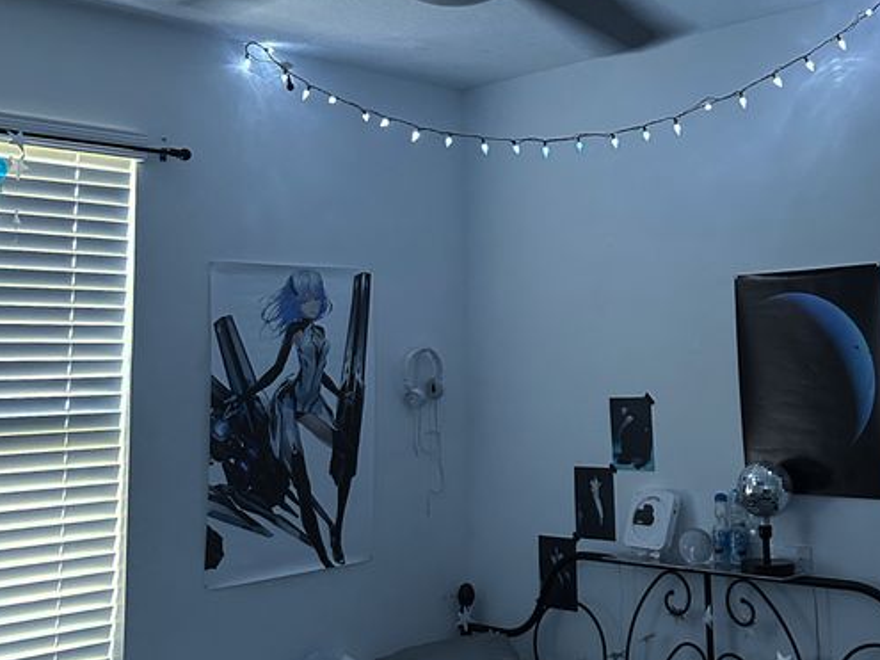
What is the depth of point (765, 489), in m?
2.944
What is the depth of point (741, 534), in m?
3.031
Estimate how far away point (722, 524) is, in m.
3.102
